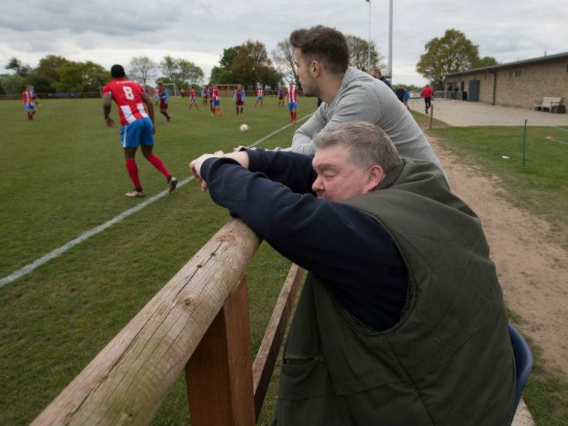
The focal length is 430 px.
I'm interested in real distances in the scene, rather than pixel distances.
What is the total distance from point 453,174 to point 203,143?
7.75m

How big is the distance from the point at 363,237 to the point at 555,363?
284cm

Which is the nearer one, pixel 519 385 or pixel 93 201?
pixel 519 385

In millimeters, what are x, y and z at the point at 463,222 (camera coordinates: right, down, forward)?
(558, 29, 1327)

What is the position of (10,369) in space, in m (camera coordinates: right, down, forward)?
(-1.81, 1.03, 2.81)

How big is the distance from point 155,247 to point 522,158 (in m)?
9.67

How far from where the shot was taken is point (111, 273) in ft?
13.8

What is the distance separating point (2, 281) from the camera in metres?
4.00

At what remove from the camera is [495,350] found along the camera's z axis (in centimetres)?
133

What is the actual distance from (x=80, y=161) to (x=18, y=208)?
434cm

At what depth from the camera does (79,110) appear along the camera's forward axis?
31.4m

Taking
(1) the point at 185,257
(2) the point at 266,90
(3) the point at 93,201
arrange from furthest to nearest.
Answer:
(2) the point at 266,90, (3) the point at 93,201, (1) the point at 185,257

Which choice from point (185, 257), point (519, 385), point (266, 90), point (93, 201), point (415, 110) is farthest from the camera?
point (266, 90)

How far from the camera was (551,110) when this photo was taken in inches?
1079

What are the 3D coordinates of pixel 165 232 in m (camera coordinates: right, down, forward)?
(-1.51, 0.24, 5.42)

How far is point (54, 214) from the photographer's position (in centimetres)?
613

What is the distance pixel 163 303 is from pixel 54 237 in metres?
4.89

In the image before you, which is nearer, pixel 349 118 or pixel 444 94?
pixel 349 118

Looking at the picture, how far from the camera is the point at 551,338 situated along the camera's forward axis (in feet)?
11.3

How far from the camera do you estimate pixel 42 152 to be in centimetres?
1209

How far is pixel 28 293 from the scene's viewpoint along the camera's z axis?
379cm

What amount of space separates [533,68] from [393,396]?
3600cm

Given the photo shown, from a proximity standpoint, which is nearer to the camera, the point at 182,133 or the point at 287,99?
the point at 182,133
